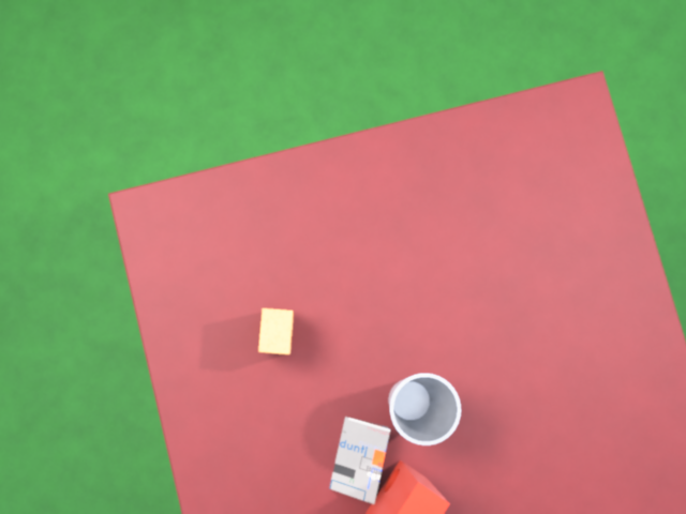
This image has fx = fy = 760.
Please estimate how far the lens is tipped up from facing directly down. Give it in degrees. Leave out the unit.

7

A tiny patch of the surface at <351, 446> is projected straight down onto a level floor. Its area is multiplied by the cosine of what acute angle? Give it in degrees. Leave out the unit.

32

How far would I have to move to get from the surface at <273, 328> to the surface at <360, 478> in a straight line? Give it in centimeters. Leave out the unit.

19

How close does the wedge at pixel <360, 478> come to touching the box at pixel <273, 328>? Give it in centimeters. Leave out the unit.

9

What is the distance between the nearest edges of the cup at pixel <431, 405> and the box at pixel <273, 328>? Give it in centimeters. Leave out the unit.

11

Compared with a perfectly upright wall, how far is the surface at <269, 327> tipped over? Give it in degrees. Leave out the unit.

90

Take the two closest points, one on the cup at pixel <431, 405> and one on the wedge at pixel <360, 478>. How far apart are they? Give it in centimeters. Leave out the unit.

1

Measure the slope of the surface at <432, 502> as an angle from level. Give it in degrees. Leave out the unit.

0

